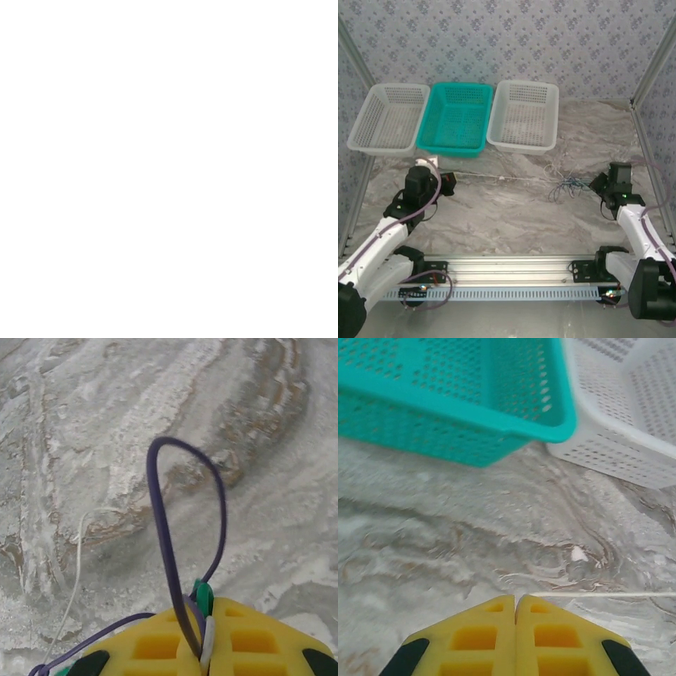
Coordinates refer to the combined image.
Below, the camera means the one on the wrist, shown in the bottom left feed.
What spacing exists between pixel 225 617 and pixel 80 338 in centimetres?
26.2

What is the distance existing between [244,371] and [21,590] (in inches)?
8.98

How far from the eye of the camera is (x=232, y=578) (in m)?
0.168

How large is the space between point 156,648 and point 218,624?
0.016 metres

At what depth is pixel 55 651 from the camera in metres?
0.224

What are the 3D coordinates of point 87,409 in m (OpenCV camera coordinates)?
(-0.063, -0.076, 0.242)

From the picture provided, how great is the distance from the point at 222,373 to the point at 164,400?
43mm

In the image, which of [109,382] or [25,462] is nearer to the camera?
[109,382]

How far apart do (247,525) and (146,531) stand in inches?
2.62

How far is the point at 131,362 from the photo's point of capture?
0.742 ft

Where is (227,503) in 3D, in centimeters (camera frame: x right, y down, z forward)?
(3.4, -0.2, 17.5)

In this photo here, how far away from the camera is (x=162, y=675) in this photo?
60 mm

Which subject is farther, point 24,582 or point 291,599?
point 24,582

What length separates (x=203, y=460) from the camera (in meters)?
0.183

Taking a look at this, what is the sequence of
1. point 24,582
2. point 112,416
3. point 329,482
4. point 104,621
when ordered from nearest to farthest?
1. point 329,482
2. point 104,621
3. point 112,416
4. point 24,582

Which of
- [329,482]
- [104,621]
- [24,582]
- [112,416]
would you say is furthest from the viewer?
[24,582]

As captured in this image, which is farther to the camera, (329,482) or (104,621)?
(104,621)

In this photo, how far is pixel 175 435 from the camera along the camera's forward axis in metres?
0.198

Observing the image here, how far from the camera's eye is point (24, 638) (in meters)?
0.241

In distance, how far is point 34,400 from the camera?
0.901 feet

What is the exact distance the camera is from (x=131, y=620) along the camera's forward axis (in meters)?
0.197

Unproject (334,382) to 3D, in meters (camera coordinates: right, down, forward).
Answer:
(0.089, -0.067, 0.153)

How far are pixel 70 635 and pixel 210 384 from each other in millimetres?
193
